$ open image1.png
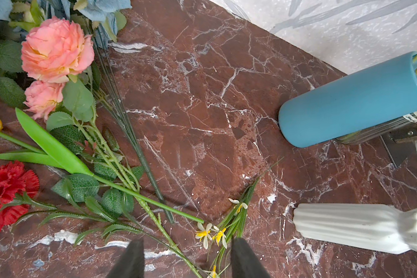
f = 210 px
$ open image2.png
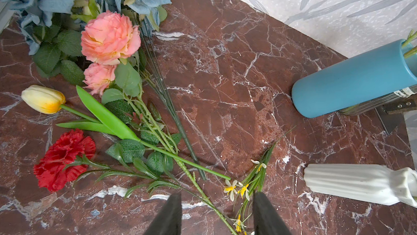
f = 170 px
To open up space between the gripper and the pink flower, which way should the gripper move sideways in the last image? Right
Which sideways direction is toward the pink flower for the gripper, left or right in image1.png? Left
